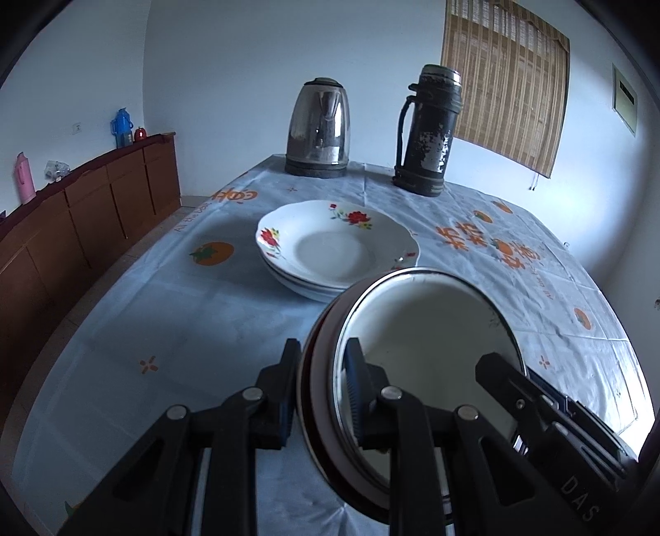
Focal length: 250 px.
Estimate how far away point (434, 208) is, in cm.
48.7
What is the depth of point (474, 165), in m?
1.54
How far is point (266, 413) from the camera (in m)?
0.07
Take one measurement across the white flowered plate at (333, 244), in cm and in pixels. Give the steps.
Actual size ≈ 17.2 cm
Opposite edges: (258, 225), (415, 264)
Size in pixels = √((415 - 258)² + (264 - 225)²) = 162 px
